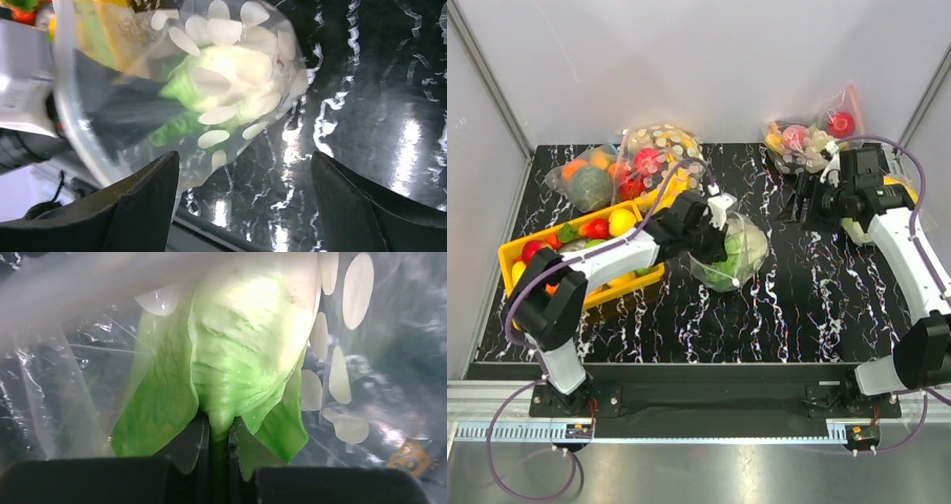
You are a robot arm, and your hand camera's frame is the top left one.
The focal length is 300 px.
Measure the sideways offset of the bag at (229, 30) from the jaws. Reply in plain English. Compared with the fingertips, the bag at (229, 30) sits off to the side by 13 millimeters to the left.
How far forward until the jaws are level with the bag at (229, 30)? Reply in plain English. In the pointing direction, the distance still to close between the jaws and the bag at (229, 30) is 134 millimeters.
